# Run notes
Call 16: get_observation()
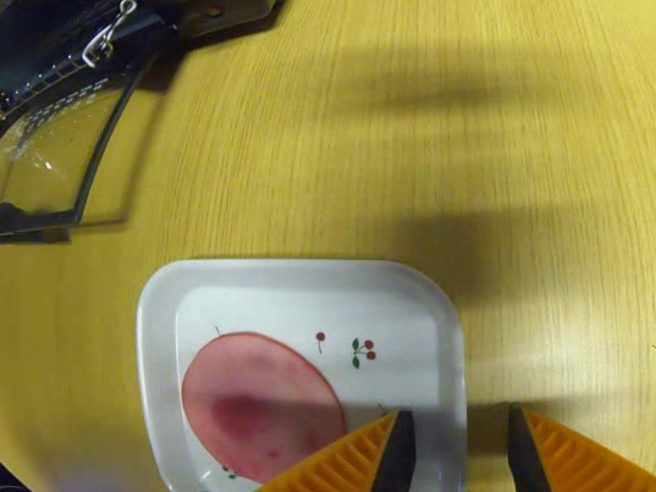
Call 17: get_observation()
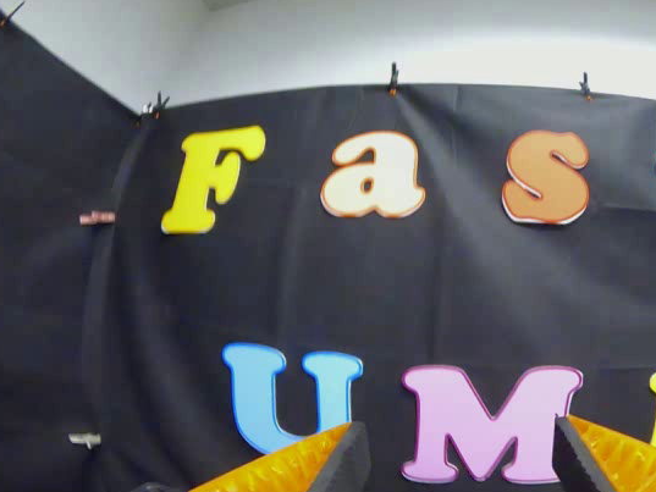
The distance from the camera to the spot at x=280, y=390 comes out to 32.9 inches.
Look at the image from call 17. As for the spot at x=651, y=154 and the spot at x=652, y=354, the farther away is the spot at x=651, y=154.
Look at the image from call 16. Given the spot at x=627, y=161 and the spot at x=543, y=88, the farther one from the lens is the spot at x=543, y=88.
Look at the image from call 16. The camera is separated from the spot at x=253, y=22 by 8.9 inches.
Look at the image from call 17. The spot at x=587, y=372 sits 24.0 inches from the camera.
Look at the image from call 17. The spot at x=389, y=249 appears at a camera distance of 33.0 inches.
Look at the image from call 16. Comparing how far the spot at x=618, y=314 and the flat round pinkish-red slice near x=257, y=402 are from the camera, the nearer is the spot at x=618, y=314.
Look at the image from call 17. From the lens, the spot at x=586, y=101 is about 30.3 inches away.
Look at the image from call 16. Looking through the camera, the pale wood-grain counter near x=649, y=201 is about 4.9 inches away.
